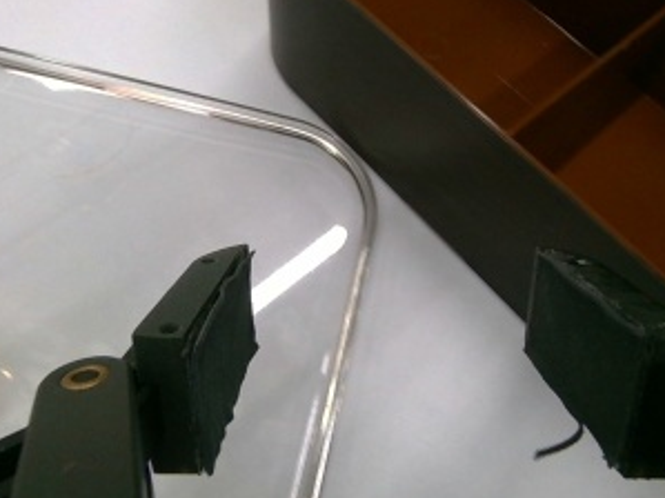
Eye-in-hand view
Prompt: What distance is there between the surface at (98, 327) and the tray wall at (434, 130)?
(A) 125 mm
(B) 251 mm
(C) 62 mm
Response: A

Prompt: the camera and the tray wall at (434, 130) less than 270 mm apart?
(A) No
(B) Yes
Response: B

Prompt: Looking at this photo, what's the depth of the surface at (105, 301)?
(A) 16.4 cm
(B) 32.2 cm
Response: A

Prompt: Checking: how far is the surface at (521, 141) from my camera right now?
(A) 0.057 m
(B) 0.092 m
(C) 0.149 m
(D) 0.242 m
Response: C

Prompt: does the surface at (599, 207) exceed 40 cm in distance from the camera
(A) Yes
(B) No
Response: B

